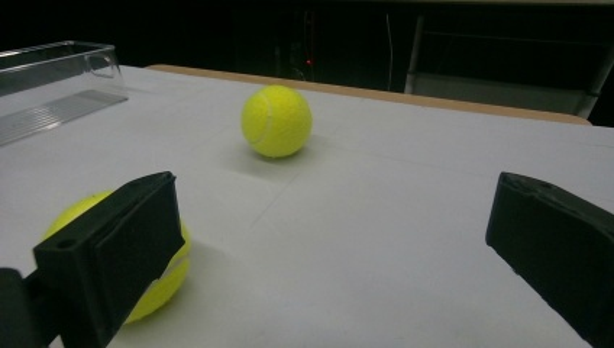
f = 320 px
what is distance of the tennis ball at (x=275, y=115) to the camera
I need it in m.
The tennis ball at (x=275, y=115) lies at roughly 0.264 m from the camera.

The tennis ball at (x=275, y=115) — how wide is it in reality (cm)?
In reality, the tennis ball at (x=275, y=115) is 6.1 cm wide.

